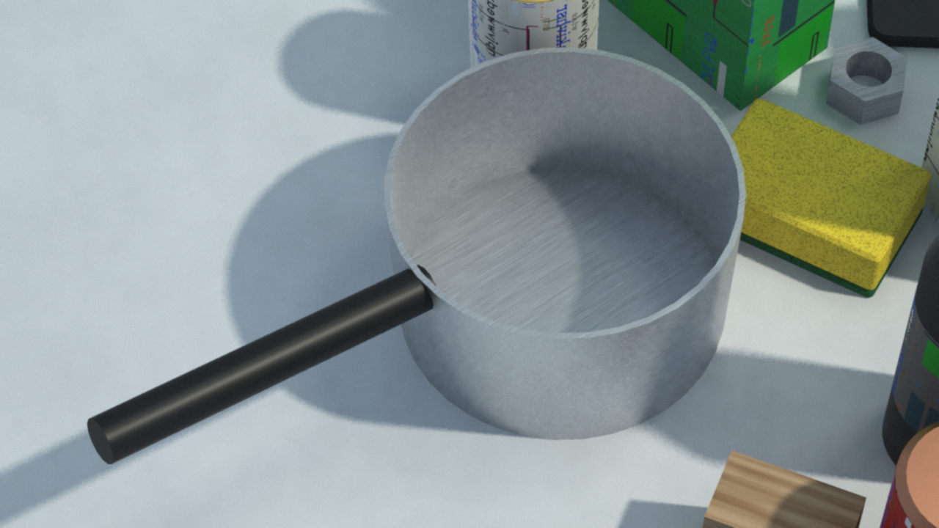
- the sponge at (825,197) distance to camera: 44.8 in.
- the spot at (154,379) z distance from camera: 44.4 in.
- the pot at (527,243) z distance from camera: 45.8 in.
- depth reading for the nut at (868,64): 48.0 in.
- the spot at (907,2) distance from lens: 49.0 in.
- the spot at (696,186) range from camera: 45.0 in.
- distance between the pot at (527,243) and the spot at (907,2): 10.2 in.
